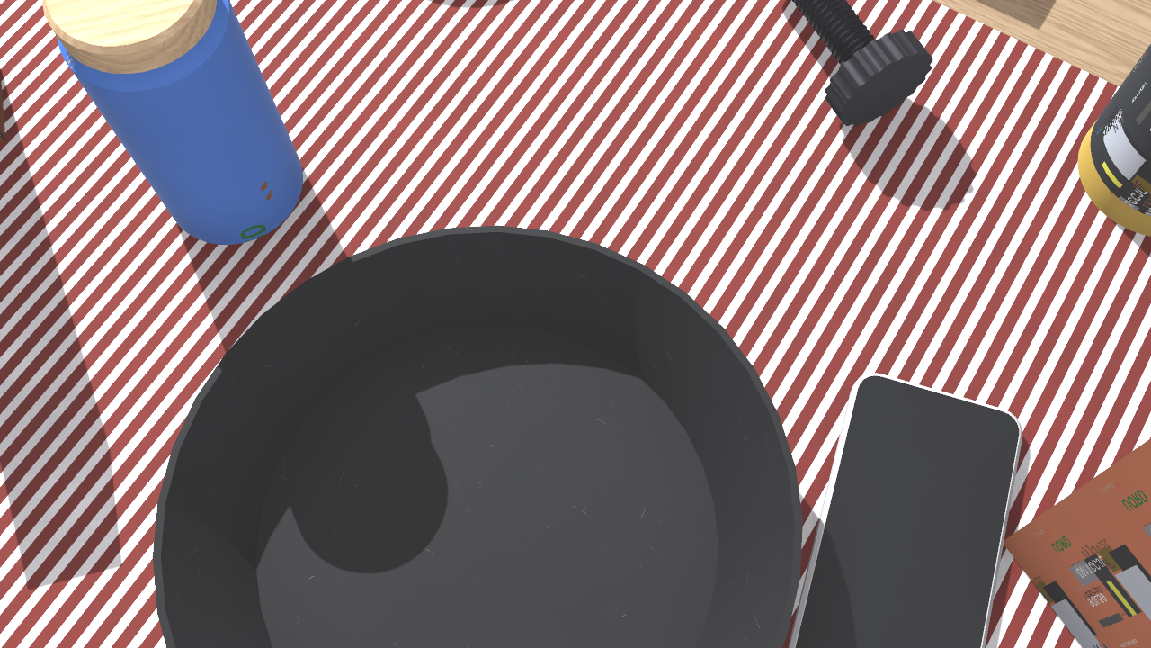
> Let me know the depth of point (291, 591). Answer in a sentence.
The depth is 18.1 in.
> How far is point (945, 122) from me, looking through this camera? Answer in a sentence.
It's roughly 21.5 in from the lens.
> Do you think point (168, 39) or point (203, 337) is closer to the camera? Answer in a sentence.
Point (168, 39) is closer.
> How far is point (656, 646) from where the picture was taken? Tell me briefly.
Roughly 17.7 in.
> Checking: how far is point (188, 608) from my camera right now? Tell me briefly.
Roughly 16.8 in from the viewpoint.
> Please tell me the depth of point (725, 13) as seen from the camera. Answer in a sentence.
Its depth is about 22.6 in.
